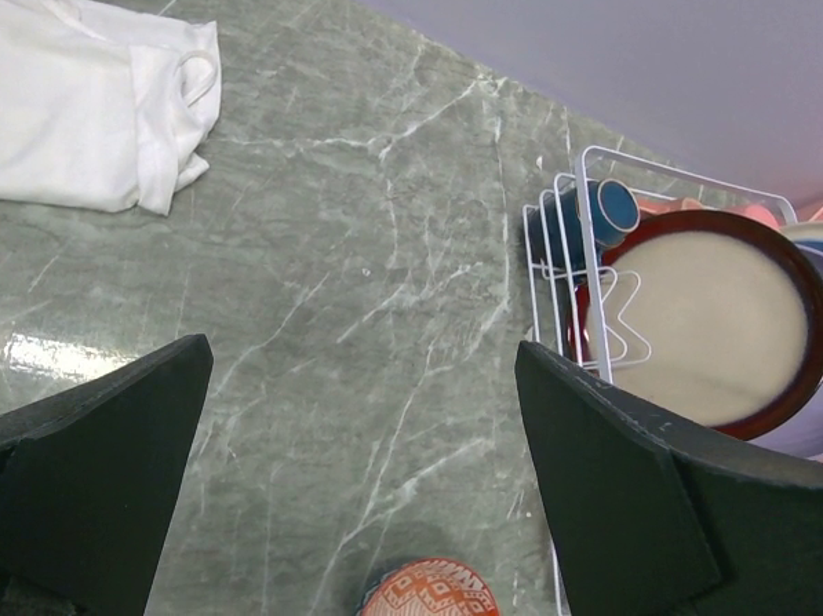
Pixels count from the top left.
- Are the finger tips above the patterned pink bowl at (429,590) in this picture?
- Yep.
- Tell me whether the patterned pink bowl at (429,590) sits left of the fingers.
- nope
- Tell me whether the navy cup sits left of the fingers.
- nope
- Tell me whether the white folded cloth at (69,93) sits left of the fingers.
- yep
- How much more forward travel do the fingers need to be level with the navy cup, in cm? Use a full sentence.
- For the fingertips to be even with the navy cup, the arm must advance 26.3 cm.
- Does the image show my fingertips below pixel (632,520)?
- Nope.
